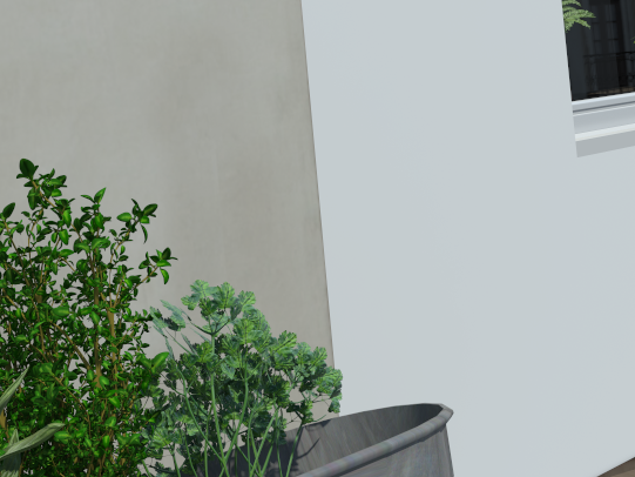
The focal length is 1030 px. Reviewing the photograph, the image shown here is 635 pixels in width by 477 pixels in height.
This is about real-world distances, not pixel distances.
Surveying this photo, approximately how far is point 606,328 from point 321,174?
0.95 m

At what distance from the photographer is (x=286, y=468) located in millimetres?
785

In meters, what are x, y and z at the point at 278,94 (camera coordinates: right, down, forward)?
(-0.07, -0.25, 1.79)

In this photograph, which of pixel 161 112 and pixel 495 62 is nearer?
pixel 161 112

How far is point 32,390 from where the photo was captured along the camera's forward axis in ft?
1.90

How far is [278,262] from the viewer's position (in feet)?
5.95

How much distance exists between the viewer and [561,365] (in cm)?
246

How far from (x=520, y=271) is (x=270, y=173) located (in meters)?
0.80

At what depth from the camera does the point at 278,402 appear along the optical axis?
70 centimetres

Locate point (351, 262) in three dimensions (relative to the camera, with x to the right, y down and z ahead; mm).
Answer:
(65, 44, 2039)

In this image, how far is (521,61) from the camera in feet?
7.63

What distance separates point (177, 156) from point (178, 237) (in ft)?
0.42

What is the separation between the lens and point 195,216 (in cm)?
170

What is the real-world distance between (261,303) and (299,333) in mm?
101

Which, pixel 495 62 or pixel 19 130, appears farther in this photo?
pixel 495 62

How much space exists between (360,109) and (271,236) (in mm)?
375

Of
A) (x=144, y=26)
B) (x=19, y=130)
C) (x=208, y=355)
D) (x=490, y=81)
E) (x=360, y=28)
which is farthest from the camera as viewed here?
(x=490, y=81)

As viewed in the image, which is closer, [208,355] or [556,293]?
[208,355]

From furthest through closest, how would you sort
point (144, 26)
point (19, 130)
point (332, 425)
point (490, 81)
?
point (490, 81) → point (144, 26) → point (19, 130) → point (332, 425)

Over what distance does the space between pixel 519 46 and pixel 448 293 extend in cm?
58

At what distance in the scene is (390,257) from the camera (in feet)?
6.90

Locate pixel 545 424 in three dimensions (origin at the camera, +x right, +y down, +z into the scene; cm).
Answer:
(50, 40, 243)

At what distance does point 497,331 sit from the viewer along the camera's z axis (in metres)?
2.32
